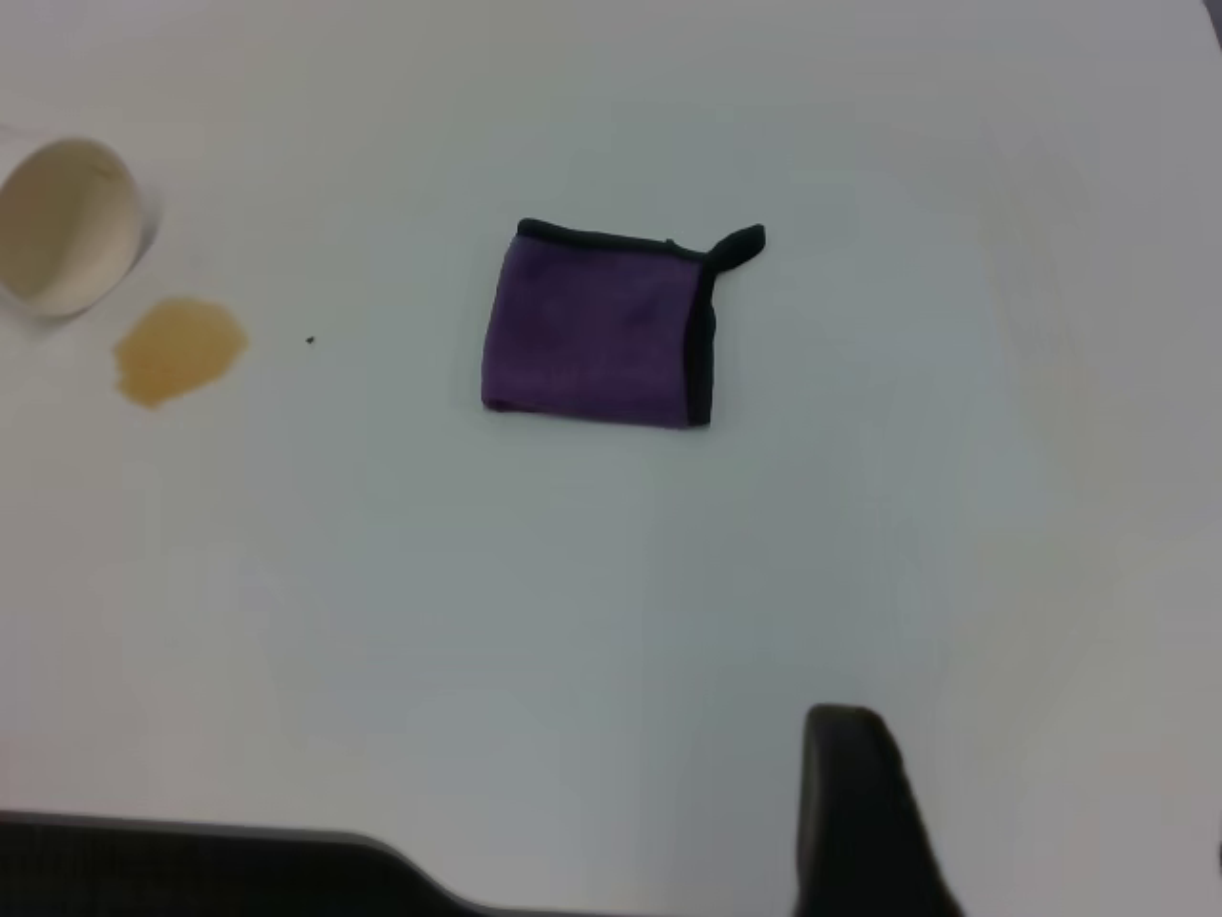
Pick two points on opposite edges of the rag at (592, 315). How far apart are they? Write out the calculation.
Physical size ~ 11.4 cm
Edges: (492, 306), (715, 327)
Size in the image = sqrt((715 - 492)**2 + (327 - 306)**2) = 224 px
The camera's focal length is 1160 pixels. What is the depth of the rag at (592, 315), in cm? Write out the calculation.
Distance from the camera = focal length * physical size / size in the image = 1160 * 11.4 / 224 = 59.0 cm
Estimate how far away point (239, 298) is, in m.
0.610
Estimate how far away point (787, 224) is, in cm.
64.1
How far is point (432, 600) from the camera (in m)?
0.520
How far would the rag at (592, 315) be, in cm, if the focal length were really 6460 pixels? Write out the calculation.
Distance from the camera = focal length * physical size / size in the image = 6460 * 11.4 / 224 = 328.8 cm
